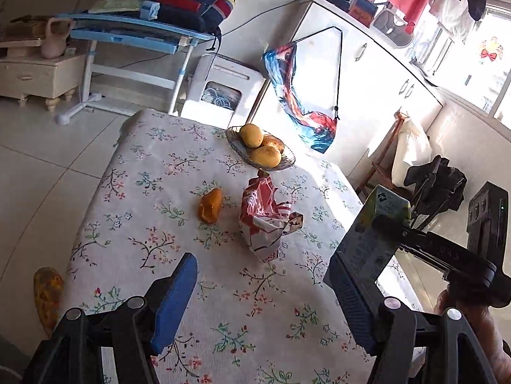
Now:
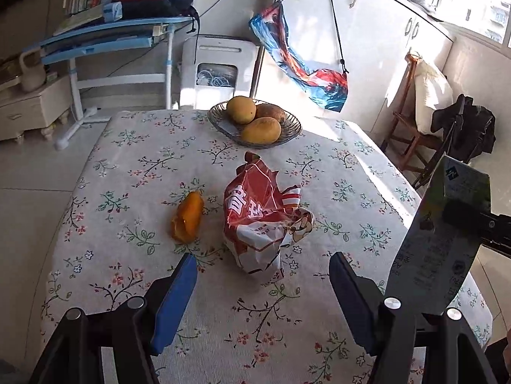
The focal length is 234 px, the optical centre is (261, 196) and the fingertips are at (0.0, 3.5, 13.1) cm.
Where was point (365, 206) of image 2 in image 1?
[335, 227]
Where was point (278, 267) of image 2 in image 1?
[277, 248]
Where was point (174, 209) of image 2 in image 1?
[199, 199]
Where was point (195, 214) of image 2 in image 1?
[218, 203]
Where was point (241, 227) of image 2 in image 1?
[256, 217]
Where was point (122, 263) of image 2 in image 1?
[157, 227]
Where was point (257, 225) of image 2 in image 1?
[265, 218]
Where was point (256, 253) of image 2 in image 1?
[265, 234]
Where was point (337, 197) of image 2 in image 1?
[316, 217]
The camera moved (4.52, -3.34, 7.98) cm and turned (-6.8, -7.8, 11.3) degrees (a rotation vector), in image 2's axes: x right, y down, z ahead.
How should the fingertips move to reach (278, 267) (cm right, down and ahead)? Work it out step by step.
Match in image 1: (277, 248)
Lens distortion: small
Corrected for the turn = (277, 248) rotated by (6.8, 7.8, -11.3) degrees = (316, 213)
Parallax in y = 213 - 267 = -54 px
Pixels from centre = 213 - 196 = 17 px
Depth = (focal length × move down - pixels from centre × move ahead) / parallax = (234 × (-3.34) - 17 × 7.98) / (-54) = (-781.56 - 135.66) / (-54) = -917.22 / (-54) = 17.0 cm
Right of the camera ≈ 1.3 cm
Down from the camera ≈ 5.3 cm
Offset = (right, down, depth) - fingertips = (1.3, 5.3, 17.0) - (0.0, 3.5, 13.1) = (1.3, 1.8, 3.9) cm
Between the fingers? no
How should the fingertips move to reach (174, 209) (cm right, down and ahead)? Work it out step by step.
Match in image 1: (199, 199)
Lens distortion: small
Corrected for the turn = (199, 199) rotated by (6.8, 7.8, -11.3) degrees = (231, 180)
Parallax in x = 231 - 174 = 57 px
Pixels from centre = 231 - 261 = -30 px
Depth = (focal length × move right - pixels from centre × move ahead) / parallax = (234 × 4.52 - (-30) × 7.98) / 57 = (1057.68 - (-239.4)) / 57 = 1297.08 / 57 = 22.8 cm
Right of the camera ≈ -9.0 cm
Down from the camera ≈ 1.4 cm
Offset = (right, down, depth) - fingertips = (-9.0, 1.4, 22.8) - (0.0, 3.5, 13.1) = (-9.0, -2.1, 9.7) cm
Between the fingers? no
